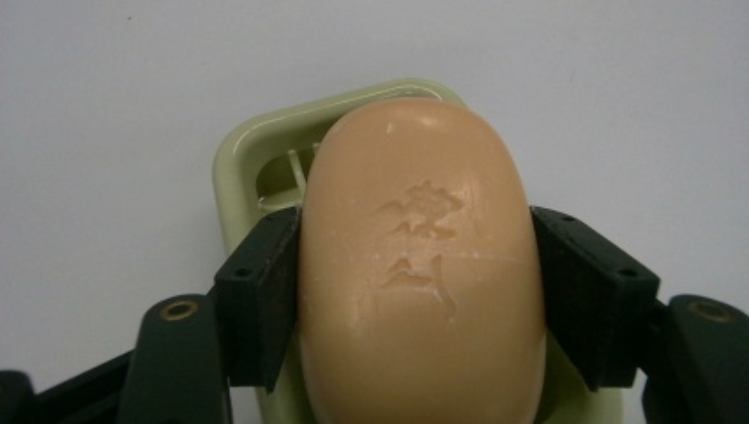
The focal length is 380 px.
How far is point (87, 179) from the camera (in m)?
0.150
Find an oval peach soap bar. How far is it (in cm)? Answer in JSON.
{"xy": [423, 327], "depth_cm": 7.1}
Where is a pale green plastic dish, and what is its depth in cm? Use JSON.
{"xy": [265, 151], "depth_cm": 12.5}
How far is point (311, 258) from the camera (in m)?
0.081
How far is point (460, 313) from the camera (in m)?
0.072
